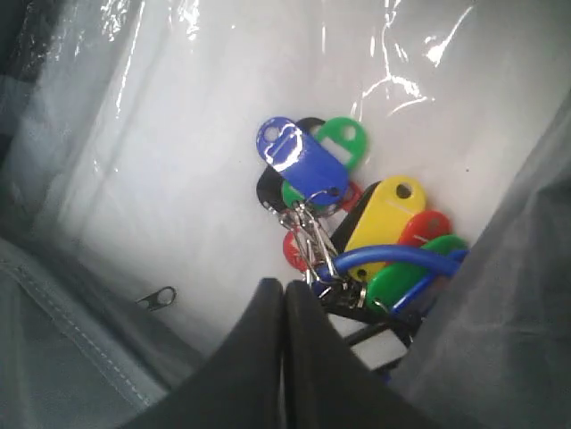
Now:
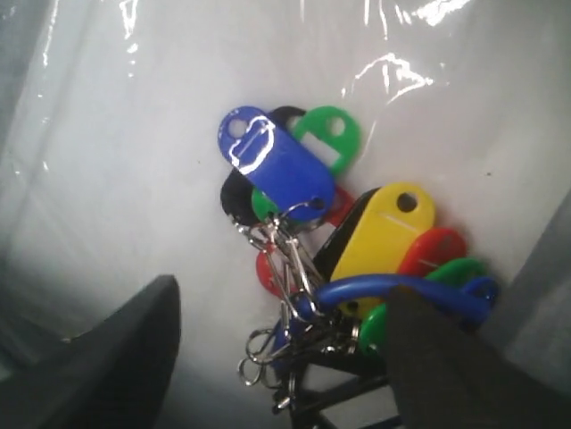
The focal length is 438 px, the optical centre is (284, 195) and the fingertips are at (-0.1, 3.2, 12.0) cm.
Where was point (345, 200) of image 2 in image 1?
[356, 191]
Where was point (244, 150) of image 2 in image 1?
[277, 151]
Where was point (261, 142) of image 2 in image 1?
[291, 144]
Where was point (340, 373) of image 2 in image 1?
[352, 321]
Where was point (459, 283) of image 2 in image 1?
[444, 253]
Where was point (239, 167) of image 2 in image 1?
[273, 164]
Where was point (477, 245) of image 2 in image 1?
[459, 225]
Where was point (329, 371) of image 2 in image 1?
[344, 320]
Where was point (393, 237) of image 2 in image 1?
[393, 217]
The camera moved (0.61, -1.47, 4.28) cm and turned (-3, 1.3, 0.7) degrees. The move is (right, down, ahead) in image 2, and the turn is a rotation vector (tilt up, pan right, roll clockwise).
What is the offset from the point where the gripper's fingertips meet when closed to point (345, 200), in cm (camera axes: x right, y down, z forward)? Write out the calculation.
In image 1: (356, 191)
Lens distortion: small
Without the rotation = (356, 191) rotated by (3, -1.3, -0.7) degrees = (346, 167)
Disparity in y = 167 - 200 = -33 px
Pixels from centre = 167 - 195 = -28 px
Depth = (focal length * move down - pixels from centre * move ahead) / disparity = (438 * (-1.47) - (-28) * 4.28) / (-33) = (-643.86 - (-119.84)) / (-33) = -524.02 / (-33) = 15.9 cm
Right of the camera = (x - centre x) * depth / focal length = (345 - 284) * 15.9 / 438 = 2.2 cm
Down from the camera = (y - centre y) * depth / focal length = (200 - 195) * 15.9 / 438 = 0.2 cm
From the fingertips = (right, down, depth) - fingertips = (2.2, 0.2, 15.9) - (-0.1, 3.2, 12.0) = (2.3, -3.0, 3.9) cm
Between the fingers? no
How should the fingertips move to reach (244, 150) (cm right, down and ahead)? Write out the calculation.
In image 1: (277, 151)
Lens distortion: small
Without the rotation = (277, 151) rotated by (3, -1.3, -0.7) degrees = (266, 128)
Disparity in x = 266 - 244 = 22 px
Pixels from centre = 266 - 284 = -18 px
Depth = (focal length * move right - pixels from centre * move ahead) / disparity = (438 * 0.61 - (-18) * 4.28) / 22 = (267.18 - (-77.04)) / 22 = 344.22 / 22 = 15.6 cm
Right of the camera = (x - centre x) * depth / focal length = (244 - 284) * 15.6 / 438 = -1.4 cm
Down from the camera = (y - centre y) * depth / focal length = (150 - 195) * 15.6 / 438 = -1.6 cm
From the fingertips = (right, down, depth) - fingertips = (-1.4, -1.6, 15.6) - (-0.1, 3.2, 12.0) = (-1.3, -4.8, 3.6) cm
Between the fingers? no
